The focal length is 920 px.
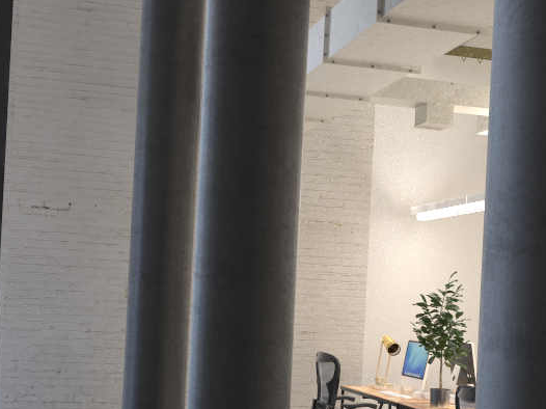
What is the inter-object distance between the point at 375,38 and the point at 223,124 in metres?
1.19

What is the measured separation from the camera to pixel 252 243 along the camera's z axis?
4.47 metres

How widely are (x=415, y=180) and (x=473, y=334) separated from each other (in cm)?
174

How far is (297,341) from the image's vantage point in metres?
9.15

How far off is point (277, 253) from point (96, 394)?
15.4ft

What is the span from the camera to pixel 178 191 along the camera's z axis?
7541 mm

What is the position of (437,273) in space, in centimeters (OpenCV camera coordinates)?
(171, 72, 961)

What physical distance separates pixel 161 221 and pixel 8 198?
1.90 m

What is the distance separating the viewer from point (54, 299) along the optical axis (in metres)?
8.57

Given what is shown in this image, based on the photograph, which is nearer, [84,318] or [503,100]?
[503,100]

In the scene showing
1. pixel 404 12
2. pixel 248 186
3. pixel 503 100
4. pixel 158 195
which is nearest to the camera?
pixel 503 100

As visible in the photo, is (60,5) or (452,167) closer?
(60,5)

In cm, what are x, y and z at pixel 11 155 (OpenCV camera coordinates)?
(-243, -46, 860)

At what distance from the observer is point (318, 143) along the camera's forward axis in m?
9.39

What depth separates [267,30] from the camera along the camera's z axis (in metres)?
4.58

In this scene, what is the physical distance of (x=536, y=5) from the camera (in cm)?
166

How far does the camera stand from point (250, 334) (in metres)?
4.43

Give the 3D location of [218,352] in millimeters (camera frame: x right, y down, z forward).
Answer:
(-265, 719, 4434)

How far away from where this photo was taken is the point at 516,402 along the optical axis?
159 centimetres

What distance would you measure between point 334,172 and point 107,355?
2.92m

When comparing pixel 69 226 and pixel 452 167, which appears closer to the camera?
pixel 69 226

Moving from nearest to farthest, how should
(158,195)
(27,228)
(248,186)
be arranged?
1. (248,186)
2. (158,195)
3. (27,228)

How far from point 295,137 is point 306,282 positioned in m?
4.73
